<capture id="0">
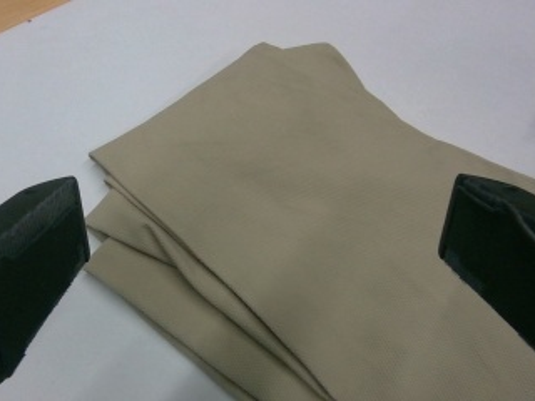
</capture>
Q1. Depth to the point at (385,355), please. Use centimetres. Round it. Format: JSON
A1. {"value_cm": 14}

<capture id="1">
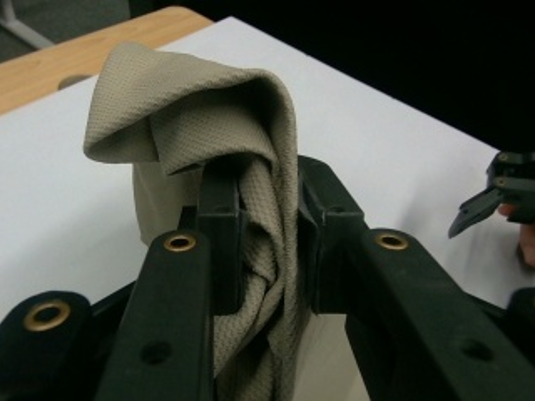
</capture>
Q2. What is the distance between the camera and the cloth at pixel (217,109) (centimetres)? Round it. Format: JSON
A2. {"value_cm": 9}

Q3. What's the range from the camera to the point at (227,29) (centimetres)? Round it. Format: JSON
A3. {"value_cm": 49}

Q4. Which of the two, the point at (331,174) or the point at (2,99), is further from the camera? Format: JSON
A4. {"value": "point at (2,99)"}

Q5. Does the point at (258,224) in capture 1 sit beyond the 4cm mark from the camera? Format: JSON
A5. {"value": true}

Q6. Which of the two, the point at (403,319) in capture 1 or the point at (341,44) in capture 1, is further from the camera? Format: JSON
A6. {"value": "point at (341,44) in capture 1"}

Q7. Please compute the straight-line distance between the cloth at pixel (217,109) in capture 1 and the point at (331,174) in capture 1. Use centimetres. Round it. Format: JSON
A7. {"value_cm": 4}

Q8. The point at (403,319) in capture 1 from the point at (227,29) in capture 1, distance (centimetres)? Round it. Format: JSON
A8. {"value_cm": 51}

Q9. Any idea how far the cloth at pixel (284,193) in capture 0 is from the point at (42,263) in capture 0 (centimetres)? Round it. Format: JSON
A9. {"value_cm": 13}

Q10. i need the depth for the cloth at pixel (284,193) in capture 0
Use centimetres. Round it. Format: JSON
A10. {"value_cm": 18}

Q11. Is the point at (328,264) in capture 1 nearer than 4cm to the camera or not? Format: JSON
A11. {"value": false}

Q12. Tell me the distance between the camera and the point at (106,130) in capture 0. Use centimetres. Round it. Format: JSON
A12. {"value_cm": 21}

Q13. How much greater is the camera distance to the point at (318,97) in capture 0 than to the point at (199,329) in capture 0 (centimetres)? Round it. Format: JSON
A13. {"value_cm": 6}

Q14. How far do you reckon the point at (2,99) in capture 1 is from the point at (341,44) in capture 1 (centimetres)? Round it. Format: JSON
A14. {"value_cm": 72}

